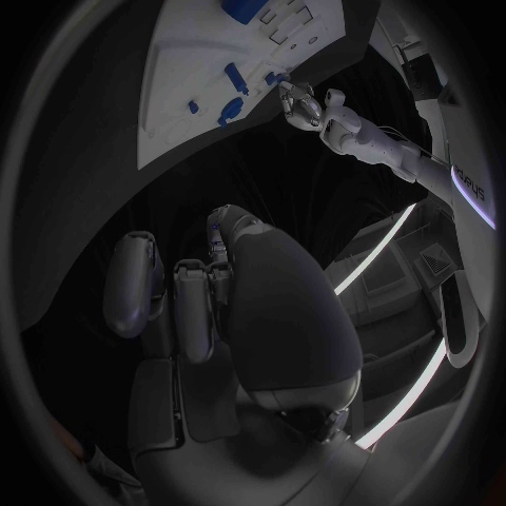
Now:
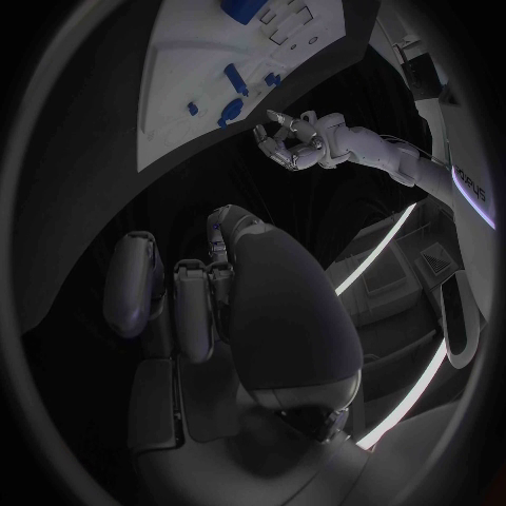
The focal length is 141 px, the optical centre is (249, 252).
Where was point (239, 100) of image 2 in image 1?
[239, 99]
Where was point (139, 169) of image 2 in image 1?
[140, 166]
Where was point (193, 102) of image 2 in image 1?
[194, 101]
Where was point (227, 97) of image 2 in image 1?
[227, 96]
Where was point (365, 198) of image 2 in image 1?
[364, 198]
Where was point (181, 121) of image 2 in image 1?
[182, 119]
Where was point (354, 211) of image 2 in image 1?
[354, 211]
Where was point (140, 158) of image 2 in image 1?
[141, 156]
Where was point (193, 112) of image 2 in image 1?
[194, 110]
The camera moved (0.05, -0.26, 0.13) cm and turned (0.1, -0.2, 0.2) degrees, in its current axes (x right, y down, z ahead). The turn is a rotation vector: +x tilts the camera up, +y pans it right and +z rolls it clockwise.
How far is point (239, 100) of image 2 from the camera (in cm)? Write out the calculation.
In image 1: (239, 99)
Lens distortion: small
Corrected for the turn = (239, 99) rotated by (-0.1, 0.2, -0.2) degrees = (239, 100)
Disparity in x = 239 - 239 = 0 px, too small to triangulate
Depth by eye ≈ 26.7 cm
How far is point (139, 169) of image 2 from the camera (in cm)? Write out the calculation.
In image 1: (140, 166)
Lens distortion: too large to triangulate
Depth by eye ≈ 21.1 cm
